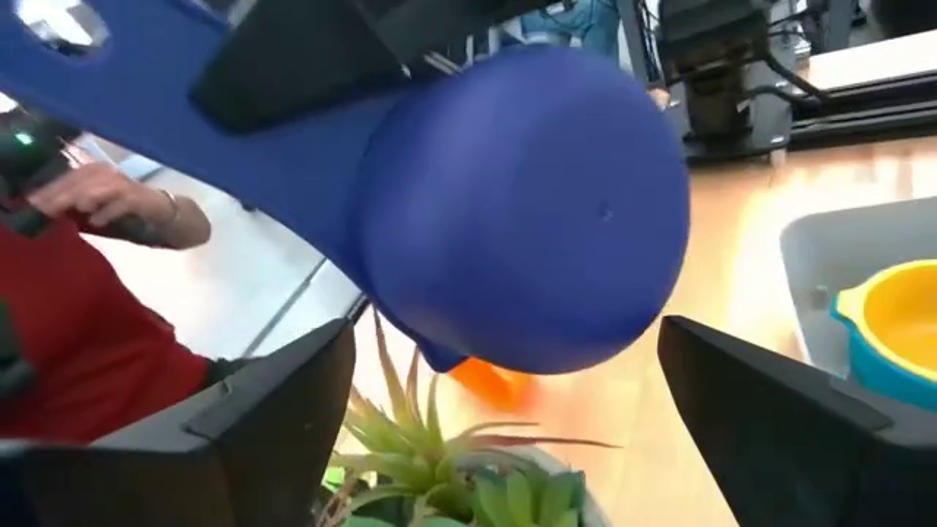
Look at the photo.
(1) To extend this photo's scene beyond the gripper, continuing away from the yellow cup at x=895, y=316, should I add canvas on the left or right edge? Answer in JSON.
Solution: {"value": "left"}
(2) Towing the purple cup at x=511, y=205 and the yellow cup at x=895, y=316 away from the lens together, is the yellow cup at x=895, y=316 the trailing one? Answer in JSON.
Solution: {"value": "no"}
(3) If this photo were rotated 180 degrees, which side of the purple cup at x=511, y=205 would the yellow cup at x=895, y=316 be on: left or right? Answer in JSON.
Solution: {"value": "left"}
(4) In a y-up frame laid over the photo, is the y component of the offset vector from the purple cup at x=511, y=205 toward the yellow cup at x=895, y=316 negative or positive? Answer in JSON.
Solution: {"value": "negative"}
